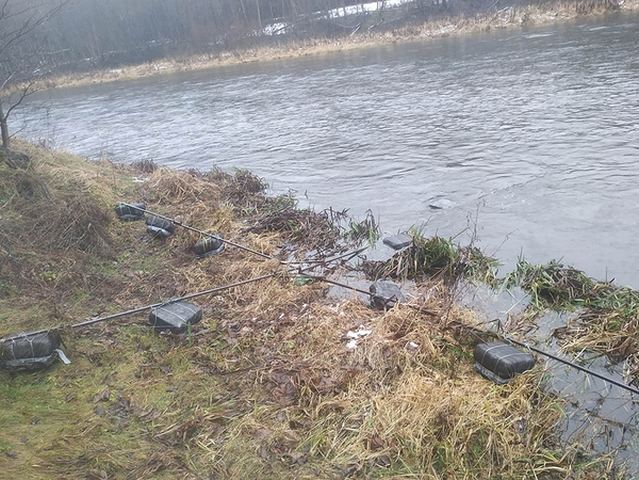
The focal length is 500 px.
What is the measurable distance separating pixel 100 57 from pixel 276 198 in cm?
4360

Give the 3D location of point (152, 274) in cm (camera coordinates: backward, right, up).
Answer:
(-543, -181, -38)

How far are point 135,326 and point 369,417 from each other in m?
2.27

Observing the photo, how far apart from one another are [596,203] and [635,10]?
2170 centimetres

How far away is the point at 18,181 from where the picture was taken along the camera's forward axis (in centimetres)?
636

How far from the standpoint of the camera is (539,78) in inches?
527

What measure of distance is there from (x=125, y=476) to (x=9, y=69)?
9.23 m

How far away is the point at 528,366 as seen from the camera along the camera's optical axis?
357cm

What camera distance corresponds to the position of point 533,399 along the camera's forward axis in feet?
11.1

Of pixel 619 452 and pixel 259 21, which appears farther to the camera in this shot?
pixel 259 21

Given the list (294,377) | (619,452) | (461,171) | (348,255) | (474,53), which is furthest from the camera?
(474,53)

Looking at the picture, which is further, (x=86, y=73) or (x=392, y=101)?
(x=86, y=73)

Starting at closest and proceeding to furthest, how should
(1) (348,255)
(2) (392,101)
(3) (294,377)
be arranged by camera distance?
(3) (294,377) < (1) (348,255) < (2) (392,101)

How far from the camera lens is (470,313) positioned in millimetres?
4425

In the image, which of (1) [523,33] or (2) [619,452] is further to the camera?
(1) [523,33]

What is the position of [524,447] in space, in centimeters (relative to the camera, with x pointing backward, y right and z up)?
(-298, 122, -123)

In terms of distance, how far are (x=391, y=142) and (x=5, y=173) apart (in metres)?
6.79

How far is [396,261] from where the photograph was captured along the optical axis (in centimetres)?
539

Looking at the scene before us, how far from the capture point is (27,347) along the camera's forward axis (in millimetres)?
3658

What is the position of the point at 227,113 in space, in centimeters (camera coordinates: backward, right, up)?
(-1593, -293, 401)

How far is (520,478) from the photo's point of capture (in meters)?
2.81

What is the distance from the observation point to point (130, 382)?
12.0 feet

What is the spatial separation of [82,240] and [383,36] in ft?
95.2
